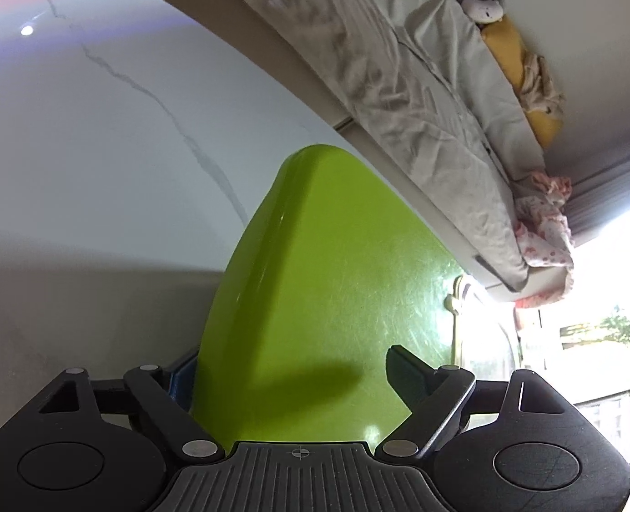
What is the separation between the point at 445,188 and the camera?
106.2 cm

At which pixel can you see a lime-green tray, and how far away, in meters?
[335,286], 0.141 meters

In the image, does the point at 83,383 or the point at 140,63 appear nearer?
the point at 83,383

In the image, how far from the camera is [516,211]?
1459mm

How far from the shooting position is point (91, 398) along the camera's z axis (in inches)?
2.77

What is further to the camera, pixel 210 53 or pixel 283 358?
pixel 210 53

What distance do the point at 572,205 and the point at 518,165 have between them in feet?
1.388

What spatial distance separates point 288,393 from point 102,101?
0.989ft

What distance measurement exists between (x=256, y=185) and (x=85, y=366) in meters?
0.249

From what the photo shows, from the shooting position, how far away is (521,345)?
2.583 metres

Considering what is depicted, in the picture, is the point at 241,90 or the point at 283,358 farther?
the point at 241,90

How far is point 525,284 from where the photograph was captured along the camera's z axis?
4.526 feet

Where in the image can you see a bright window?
[608,309]

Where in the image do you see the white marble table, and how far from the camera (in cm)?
(72, 172), 21.5 cm

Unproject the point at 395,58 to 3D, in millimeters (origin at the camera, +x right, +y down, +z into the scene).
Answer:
(243, -586, 869)

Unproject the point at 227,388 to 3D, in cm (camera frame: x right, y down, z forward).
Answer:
(-2.9, 4.4, 10.4)

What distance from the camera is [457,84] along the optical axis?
1.296 meters

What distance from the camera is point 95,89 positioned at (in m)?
0.245

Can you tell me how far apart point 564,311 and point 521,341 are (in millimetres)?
492

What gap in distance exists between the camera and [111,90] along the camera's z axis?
0.258m
